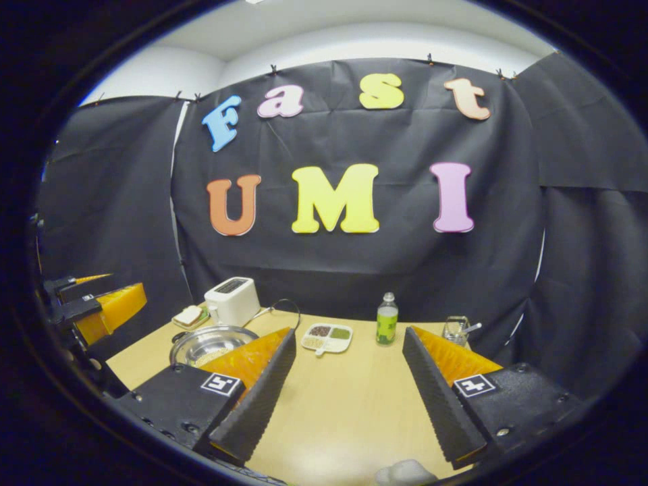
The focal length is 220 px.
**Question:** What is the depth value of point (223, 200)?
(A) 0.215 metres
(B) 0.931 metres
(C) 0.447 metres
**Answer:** (B) 0.931 metres

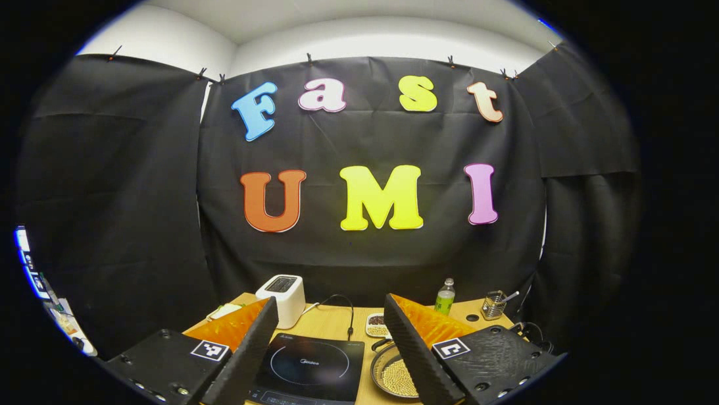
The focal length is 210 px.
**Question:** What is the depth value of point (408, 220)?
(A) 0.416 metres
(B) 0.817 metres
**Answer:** (B) 0.817 metres

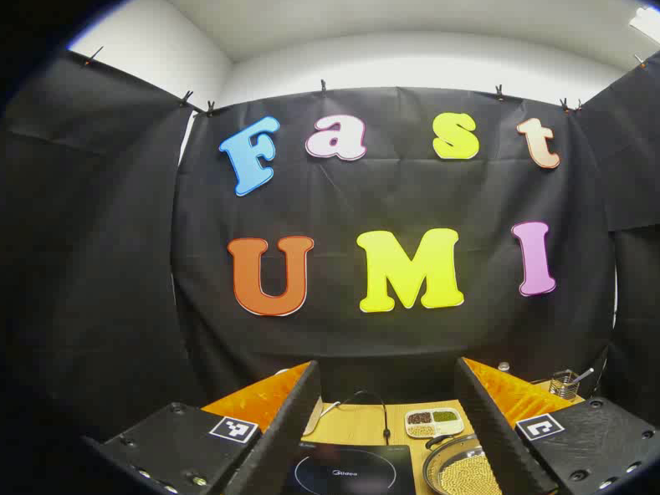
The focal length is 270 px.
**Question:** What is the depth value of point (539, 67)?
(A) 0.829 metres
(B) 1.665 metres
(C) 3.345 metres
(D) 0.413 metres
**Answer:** (A) 0.829 metres

